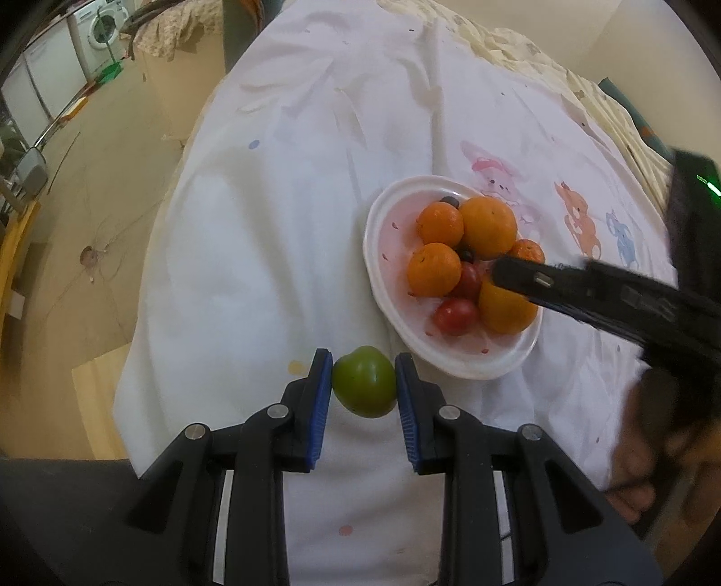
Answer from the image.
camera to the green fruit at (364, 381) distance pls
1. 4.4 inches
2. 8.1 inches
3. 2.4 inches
1
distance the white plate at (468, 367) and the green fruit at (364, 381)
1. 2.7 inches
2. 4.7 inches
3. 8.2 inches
2
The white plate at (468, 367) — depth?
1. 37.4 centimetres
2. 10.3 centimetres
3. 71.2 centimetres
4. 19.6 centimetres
4
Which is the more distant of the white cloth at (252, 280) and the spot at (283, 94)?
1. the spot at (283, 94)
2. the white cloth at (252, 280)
1
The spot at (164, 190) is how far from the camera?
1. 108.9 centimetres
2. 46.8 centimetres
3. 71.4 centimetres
3
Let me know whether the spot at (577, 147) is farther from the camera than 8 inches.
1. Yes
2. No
1
